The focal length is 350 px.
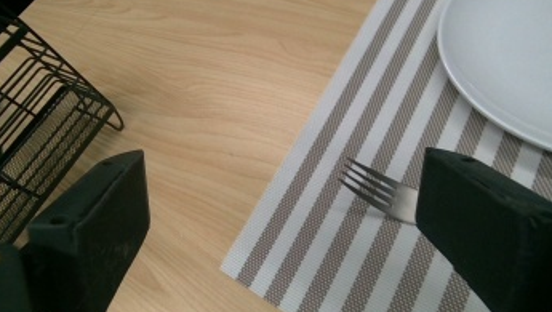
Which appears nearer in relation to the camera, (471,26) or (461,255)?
(461,255)

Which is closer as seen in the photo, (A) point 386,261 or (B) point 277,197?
(A) point 386,261

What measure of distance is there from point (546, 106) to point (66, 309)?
0.283 m

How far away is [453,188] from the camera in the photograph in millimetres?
88

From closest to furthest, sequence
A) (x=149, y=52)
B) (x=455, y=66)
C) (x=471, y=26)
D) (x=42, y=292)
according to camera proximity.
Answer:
(x=42, y=292) < (x=455, y=66) < (x=471, y=26) < (x=149, y=52)

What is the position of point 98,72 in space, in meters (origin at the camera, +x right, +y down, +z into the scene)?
(-0.199, -0.093, 0.374)

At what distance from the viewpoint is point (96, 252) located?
2.67 inches

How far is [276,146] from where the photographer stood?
275 mm

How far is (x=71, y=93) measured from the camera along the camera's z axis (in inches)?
14.54

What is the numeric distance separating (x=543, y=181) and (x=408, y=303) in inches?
4.34

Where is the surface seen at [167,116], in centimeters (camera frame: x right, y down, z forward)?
(-10.2, -3.7, 31.8)

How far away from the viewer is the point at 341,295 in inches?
8.53

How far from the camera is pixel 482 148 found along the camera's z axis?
0.237 meters

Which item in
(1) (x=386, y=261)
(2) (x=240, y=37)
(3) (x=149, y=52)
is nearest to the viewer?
(1) (x=386, y=261)

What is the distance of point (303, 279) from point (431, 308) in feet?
0.242

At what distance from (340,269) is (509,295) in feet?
0.513

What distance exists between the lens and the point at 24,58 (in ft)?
1.402

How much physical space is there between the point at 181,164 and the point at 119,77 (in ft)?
0.478

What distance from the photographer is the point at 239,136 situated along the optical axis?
28.8 cm

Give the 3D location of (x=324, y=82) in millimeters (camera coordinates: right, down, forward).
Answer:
(40, -62, 292)

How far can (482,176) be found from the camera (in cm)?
8.3

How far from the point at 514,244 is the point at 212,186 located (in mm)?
224

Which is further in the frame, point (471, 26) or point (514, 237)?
point (471, 26)
